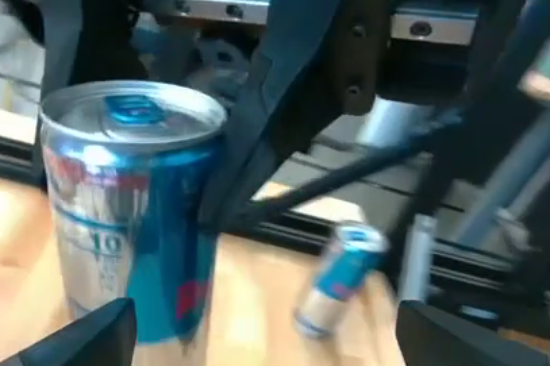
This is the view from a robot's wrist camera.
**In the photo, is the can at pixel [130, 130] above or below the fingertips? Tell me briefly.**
The can at pixel [130, 130] appears above the fingertips in the photo.

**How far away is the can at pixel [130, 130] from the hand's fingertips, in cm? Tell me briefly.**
The can at pixel [130, 130] lies roughly 6 centimeters from the fingertips.

